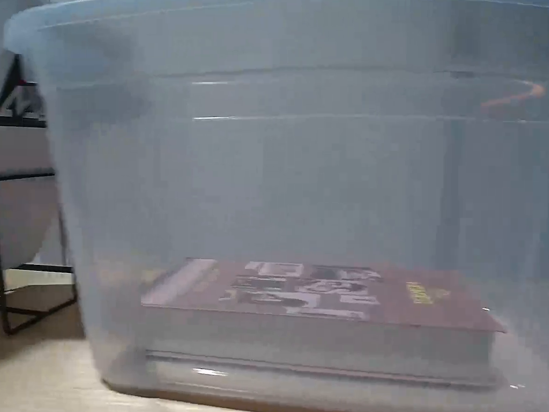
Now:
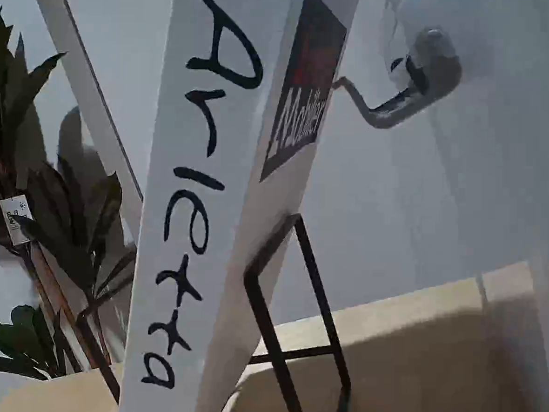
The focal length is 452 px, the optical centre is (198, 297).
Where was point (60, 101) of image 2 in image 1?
hidden
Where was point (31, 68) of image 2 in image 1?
out of view
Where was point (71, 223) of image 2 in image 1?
out of view
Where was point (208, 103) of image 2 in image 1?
out of view
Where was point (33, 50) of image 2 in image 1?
hidden
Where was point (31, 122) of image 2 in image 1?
out of view
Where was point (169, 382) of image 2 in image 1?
out of view
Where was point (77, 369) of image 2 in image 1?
out of view
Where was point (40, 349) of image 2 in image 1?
out of view
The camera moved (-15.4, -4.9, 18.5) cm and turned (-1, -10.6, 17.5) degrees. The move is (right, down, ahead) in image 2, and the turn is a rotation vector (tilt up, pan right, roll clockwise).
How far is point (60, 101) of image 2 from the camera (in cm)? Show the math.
Match in image 1: hidden, so can't triangulate
Depth: about 125.4 cm
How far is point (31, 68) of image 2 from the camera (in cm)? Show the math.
Match in image 1: out of view, so can't triangulate
Depth: about 123.9 cm
